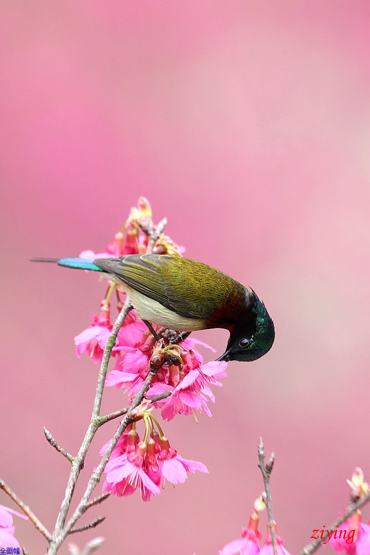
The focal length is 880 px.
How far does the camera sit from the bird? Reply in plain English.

Around 0.373 meters.

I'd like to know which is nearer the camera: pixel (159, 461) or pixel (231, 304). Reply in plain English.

Pixel (159, 461) is the nearer one.

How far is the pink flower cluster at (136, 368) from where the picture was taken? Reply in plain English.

About 0.318 meters.

